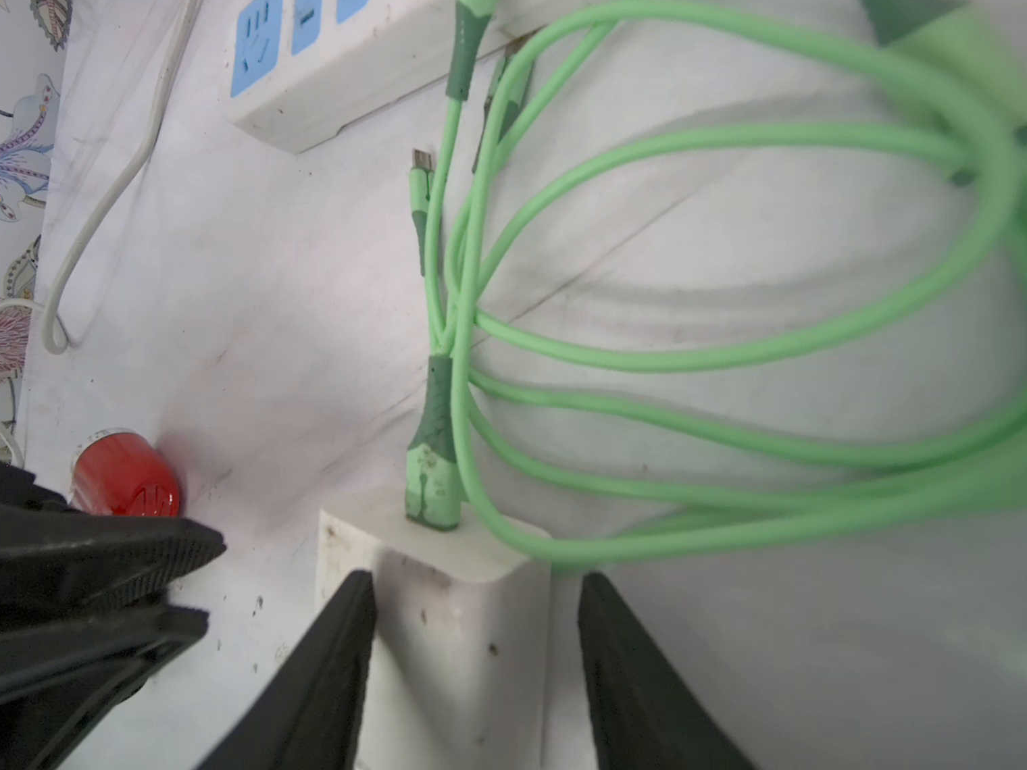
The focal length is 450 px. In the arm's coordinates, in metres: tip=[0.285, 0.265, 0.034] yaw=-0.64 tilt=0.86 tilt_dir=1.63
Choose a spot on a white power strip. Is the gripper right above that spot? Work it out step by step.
White power strip: at (346, 31)
Where the gripper would land: (480, 606)
Offset right in the image ≈ -0.046 m
Offset up in the image ≈ 0.144 m
Image right, in the arm's axes = (cos(yaw), sin(yaw)) = (cos(-0.64), sin(-0.64)) = (0.802, -0.597)
Image up, in the arm's axes = (-sin(yaw), cos(yaw)) = (0.597, 0.802)
Move = offset right * image right + offset up * image up = -0.046 * (0.802, -0.597) + 0.144 * (0.597, 0.802) = (0.049, 0.143) m
Goal = tip + move = (0.285, 0.265) + (0.049, 0.143) = (0.334, 0.408) m
Length of the move = sqrt(0.049^2 + 0.143^2) = 0.151 m
Lined up (within 0.02 m)? 0.151 >= 0.02, so no
